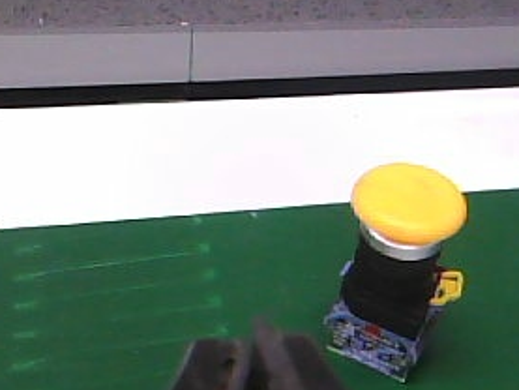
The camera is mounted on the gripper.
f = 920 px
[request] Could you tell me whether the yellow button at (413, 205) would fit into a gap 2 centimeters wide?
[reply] no
